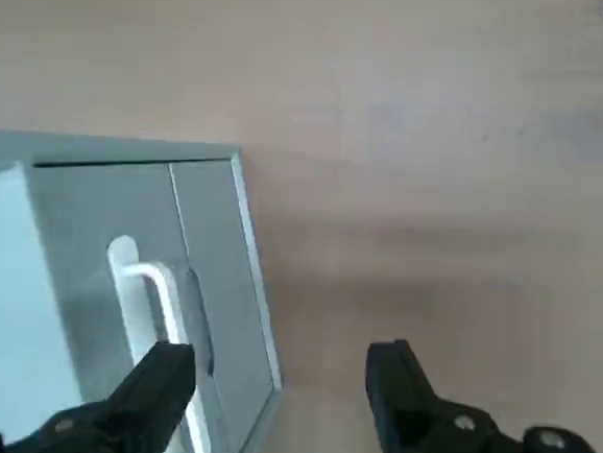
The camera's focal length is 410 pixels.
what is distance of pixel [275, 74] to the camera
0.501 meters.
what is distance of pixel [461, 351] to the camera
0.510 meters.
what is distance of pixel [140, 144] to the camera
0.318 meters.
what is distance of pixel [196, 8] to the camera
0.507 meters.
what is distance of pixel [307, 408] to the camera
0.569 meters.
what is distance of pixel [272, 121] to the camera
0.511 meters.
